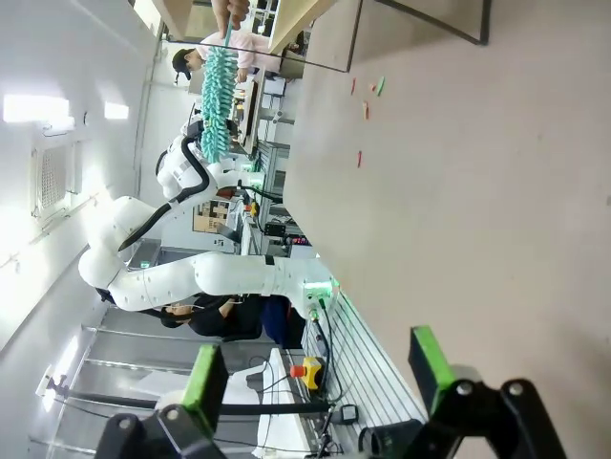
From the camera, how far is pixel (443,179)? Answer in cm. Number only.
40.2
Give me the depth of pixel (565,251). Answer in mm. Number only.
207
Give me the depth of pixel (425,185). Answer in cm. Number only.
44.5
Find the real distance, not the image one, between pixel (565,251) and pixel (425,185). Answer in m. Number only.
0.254
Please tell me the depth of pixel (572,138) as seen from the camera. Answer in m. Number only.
0.199
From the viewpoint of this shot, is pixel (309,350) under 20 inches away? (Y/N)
N.
